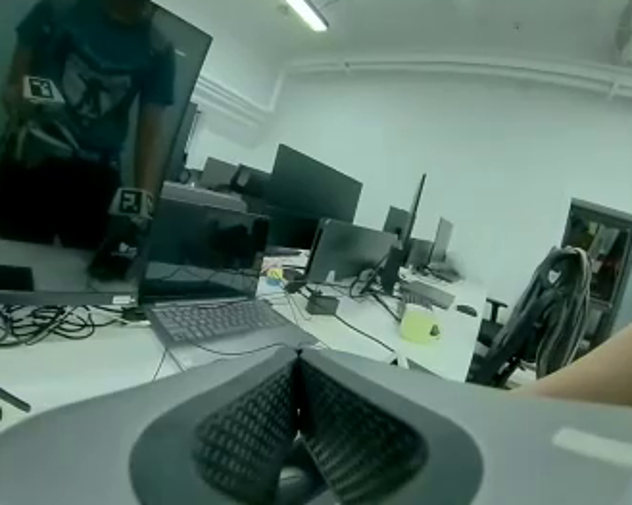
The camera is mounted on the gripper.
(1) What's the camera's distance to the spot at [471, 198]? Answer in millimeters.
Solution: 2614 millimeters
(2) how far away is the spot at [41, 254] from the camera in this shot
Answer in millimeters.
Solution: 233 millimeters
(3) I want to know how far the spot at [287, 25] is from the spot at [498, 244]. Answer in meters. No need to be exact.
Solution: 3.58 meters
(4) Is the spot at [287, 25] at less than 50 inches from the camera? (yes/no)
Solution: no
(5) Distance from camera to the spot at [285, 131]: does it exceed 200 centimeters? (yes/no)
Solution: yes
